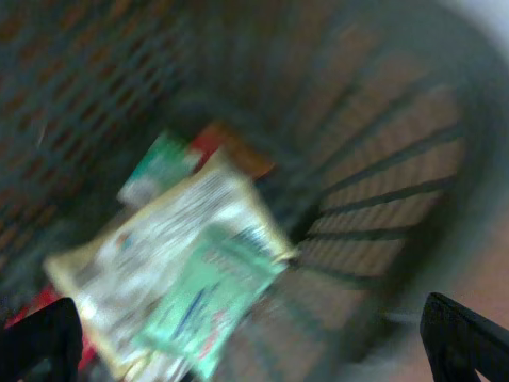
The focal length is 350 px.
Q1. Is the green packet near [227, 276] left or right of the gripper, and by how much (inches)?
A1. 1.0 in left

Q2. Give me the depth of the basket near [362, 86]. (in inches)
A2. about 9.8 in

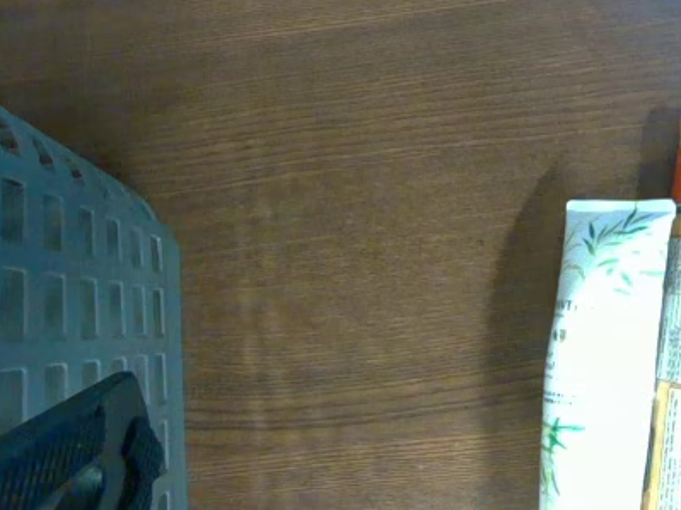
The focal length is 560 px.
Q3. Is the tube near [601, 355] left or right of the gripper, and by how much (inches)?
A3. 3.8 in right

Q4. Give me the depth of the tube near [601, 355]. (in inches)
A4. about 11.6 in

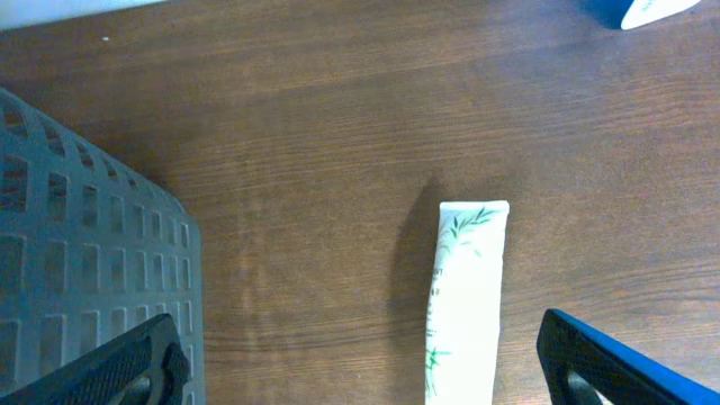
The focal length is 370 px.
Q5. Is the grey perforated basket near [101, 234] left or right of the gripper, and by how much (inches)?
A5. 6.1 in left

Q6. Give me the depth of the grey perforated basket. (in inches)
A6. about 8.6 in

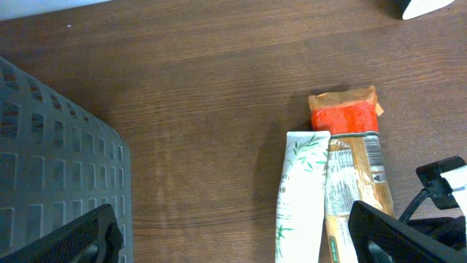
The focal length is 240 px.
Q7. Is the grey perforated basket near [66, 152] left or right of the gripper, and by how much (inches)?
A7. 6.1 in left

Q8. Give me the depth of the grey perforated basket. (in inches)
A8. about 8.5 in

